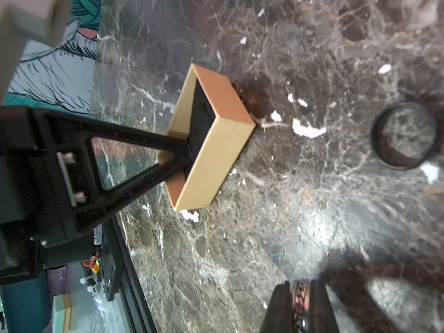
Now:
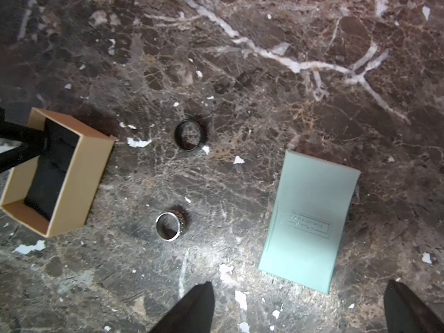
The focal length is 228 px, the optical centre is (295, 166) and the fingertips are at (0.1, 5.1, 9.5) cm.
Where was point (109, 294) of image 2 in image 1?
[236, 311]
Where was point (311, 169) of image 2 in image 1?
out of view
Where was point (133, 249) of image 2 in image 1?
[269, 277]
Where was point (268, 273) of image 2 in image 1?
out of view
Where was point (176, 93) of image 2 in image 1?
[390, 46]
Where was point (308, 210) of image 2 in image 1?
out of view
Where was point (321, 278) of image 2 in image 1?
out of view
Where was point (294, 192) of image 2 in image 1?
out of view
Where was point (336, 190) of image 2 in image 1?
out of view
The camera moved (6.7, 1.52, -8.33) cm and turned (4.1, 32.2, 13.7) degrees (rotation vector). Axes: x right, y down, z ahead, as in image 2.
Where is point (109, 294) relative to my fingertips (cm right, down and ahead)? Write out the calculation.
Match in image 1: (236, 311)
Lens distortion: small
With the camera's turn undone = (236, 311) rotated by (-4.1, -32.2, -13.7) degrees = (109, 426)
Shift in y = 426 - 294 = 132 px
Pixels from centre = 426 - 166 = 260 px
Depth = (focal length · move down - pixels from centre · move ahead) / shift = (228 · 1.52 - 260 · (-8.33)) / 132 = (346.56 - (-2165.8)) / 132 = 2512.36 / 132 = 19.0 cm
Right of the camera ≈ -15.5 cm
Down from the camera ≈ 9.9 cm
Offset = (right, down, depth) - fingertips = (-15.5, 9.9, 19.0) - (0.1, 5.1, 9.5) = (-15.6, 4.8, 9.5) cm
Between the fingers? no
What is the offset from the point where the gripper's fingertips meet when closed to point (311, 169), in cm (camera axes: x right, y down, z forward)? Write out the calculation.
Match in image 1: out of view, so can't triangulate
Depth ≈ 15.1 cm
Right of the camera = (x - centre x) · depth / focal length = (311 - 295) · 15.1 / 228 = 1.1 cm
Down from the camera = (y - centre y) · depth / focal length = (169 - 166) · 15.1 / 228 = 0.2 cm
Offset = (right, down, depth) - fingertips = (1.1, 0.2, 15.1) - (0.1, 5.1, 9.5) = (1.0, -4.9, 5.6) cm
Between the fingers? no
